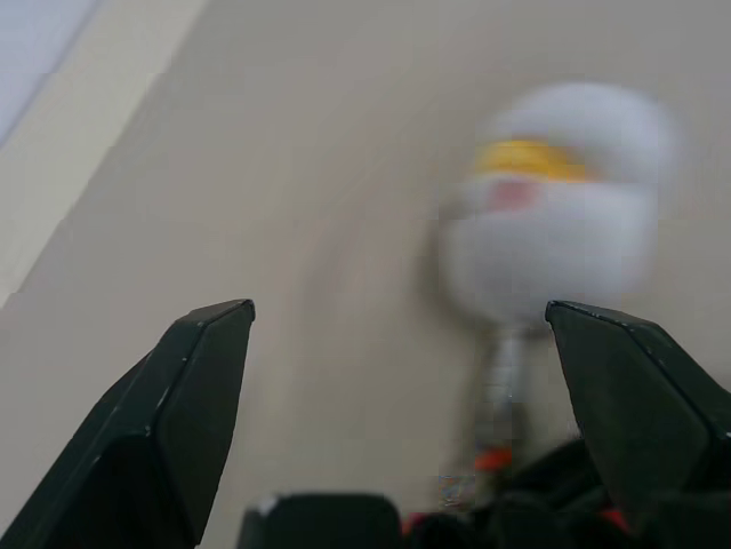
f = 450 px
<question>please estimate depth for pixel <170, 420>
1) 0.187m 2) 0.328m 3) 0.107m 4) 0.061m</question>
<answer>4</answer>
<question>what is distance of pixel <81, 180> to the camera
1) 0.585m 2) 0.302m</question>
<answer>2</answer>
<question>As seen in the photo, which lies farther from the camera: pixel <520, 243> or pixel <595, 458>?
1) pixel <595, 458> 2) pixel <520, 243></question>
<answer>2</answer>
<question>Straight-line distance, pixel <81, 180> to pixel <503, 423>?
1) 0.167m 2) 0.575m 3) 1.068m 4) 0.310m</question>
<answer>4</answer>
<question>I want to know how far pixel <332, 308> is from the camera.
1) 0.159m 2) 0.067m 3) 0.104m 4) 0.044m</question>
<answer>1</answer>
